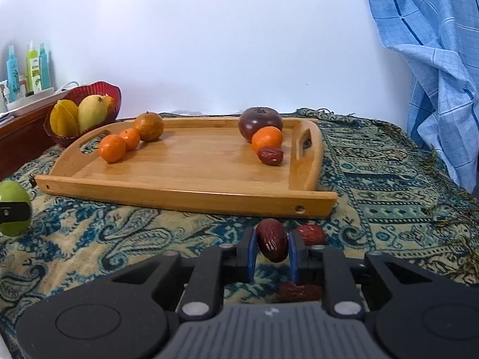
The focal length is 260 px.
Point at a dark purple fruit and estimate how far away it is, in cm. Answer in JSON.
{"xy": [255, 118], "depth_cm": 35.9}
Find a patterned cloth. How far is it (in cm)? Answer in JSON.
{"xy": [398, 204], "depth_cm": 24.9}
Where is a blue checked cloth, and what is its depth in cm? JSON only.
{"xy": [468, 17], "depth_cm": 42.5}
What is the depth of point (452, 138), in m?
0.400
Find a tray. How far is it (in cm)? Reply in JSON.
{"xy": [201, 167], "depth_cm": 30.6}
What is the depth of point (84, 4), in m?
0.547
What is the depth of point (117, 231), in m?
0.207
